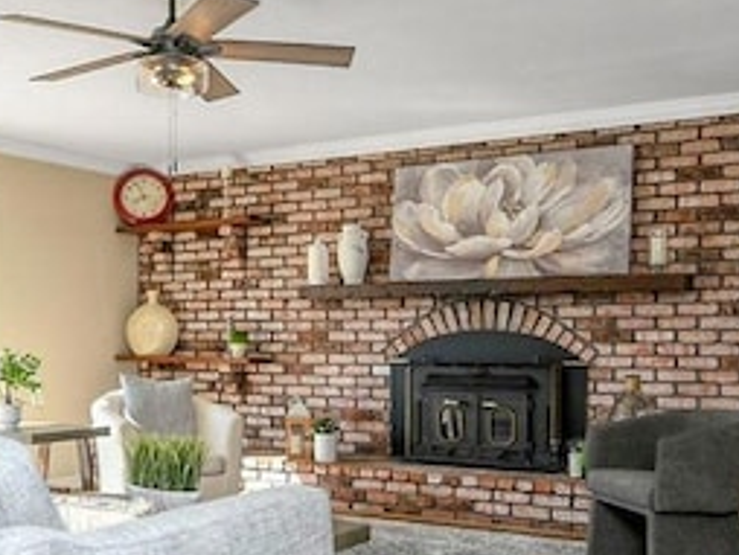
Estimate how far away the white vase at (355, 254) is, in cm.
610.5
